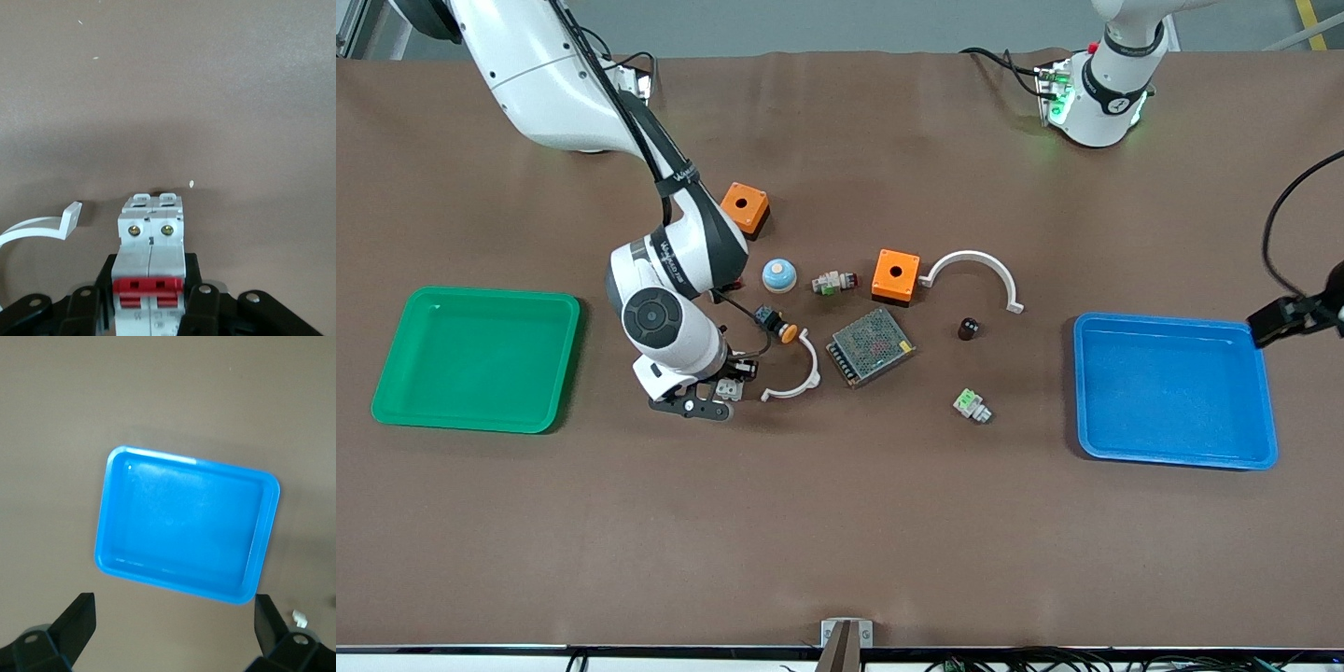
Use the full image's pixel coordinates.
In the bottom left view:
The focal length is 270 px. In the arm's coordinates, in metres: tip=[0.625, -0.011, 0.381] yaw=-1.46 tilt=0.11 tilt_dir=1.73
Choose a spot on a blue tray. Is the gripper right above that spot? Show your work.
Blue tray: pixel (186, 524)
Going straight down, the gripper lands at: (208, 519)
Gap right in the image ≈ -0.045 m
Gap up in the image ≈ -0.009 m
Image right, in the arm's axes = (cos(yaw), sin(yaw)) = (cos(-1.46), sin(-1.46)) = (0.111, -0.994)
Image up, in the arm's axes = (-sin(yaw), cos(yaw)) = (0.994, 0.111)
Move = gap right × image right + gap up × image up = -0.045 × (0.111, -0.994) + (-0.009) × (0.994, 0.111) = (-0.014, 0.044) m
Target = tip + move = (0.625, -0.011) + (-0.014, 0.044) = (0.611, 0.033) m
Distance to move = √((-0.014)² + 0.044²) = 0.046 m
Lined up (within 0.02 m)? 0.046 ≥ 0.02, so no
